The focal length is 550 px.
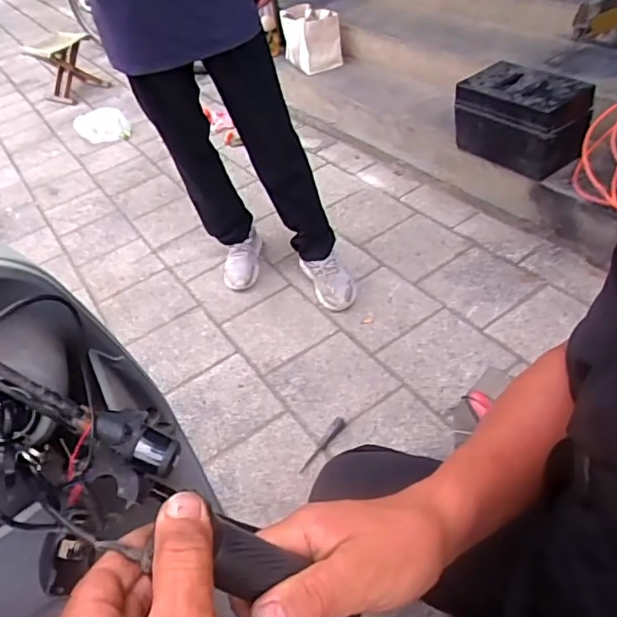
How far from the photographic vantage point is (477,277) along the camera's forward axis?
1.500 metres

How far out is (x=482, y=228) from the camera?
5.336ft

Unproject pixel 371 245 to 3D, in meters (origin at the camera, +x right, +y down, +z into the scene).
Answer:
(0.194, -0.194, 1.693)

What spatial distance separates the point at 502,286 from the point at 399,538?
124.7 cm

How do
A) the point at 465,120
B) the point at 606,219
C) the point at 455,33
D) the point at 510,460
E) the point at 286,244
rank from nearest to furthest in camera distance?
1. the point at 510,460
2. the point at 606,219
3. the point at 465,120
4. the point at 286,244
5. the point at 455,33

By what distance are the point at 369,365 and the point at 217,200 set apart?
649 mm

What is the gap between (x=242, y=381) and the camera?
139.7cm

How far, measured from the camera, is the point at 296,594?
0.295m

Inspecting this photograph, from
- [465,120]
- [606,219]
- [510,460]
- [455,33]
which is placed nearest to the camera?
[510,460]

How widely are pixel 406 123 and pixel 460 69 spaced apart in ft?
1.241

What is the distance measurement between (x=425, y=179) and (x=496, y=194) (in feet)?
1.117

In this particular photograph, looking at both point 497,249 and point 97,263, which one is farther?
point 97,263

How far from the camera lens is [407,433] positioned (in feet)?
3.940

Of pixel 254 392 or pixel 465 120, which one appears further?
pixel 465 120

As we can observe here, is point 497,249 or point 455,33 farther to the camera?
point 455,33

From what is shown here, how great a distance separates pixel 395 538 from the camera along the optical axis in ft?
1.046

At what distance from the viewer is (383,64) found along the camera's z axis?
6.768 ft

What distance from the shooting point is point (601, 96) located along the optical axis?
1442mm

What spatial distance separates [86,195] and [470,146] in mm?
1496

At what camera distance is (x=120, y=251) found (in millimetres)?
1908

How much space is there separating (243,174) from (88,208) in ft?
2.040

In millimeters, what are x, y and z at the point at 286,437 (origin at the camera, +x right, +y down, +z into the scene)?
(-50, 295, 1248)

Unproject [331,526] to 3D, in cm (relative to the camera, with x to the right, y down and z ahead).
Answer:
(1.4, 13.3, 33.2)
